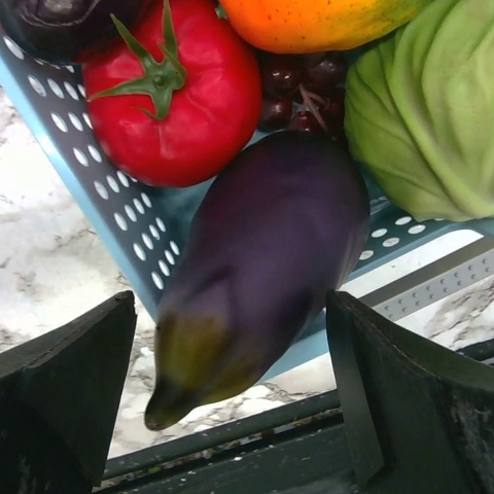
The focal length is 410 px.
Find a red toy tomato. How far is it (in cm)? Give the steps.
Location: (175, 112)
Edges: (92, 121), (257, 66)
Apparent span = sqrt((257 - 92)**2 + (121 - 66)**2) = 174 px
Actual span ~ 7.2 cm
Depth = focal length * actual span / apparent span = 410 * 7.2 / 174 = 17.0 cm
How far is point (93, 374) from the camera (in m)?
0.109
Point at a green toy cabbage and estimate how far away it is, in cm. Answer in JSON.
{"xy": [461, 100], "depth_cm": 13.7}
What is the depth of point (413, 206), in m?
0.177
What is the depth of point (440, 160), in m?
0.152
